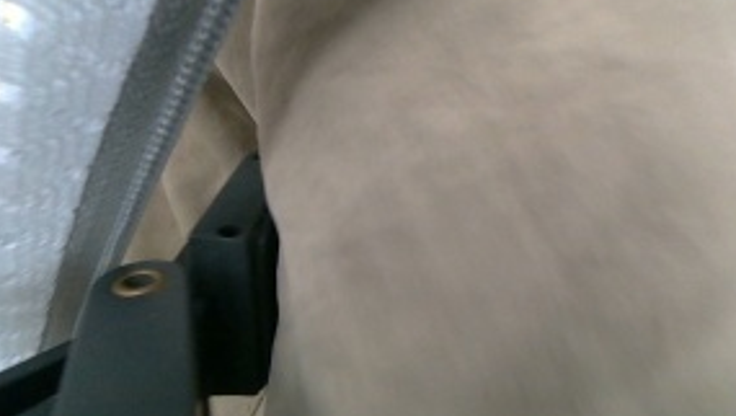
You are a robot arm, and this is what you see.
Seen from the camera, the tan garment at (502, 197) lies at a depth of 6.4 cm.
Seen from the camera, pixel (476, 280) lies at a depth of 6.2 cm.
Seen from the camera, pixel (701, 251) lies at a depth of 5.9 cm.
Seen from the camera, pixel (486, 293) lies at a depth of 6.1 cm.
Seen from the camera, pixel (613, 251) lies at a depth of 5.9 cm.
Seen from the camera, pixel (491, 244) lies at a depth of 6.3 cm.
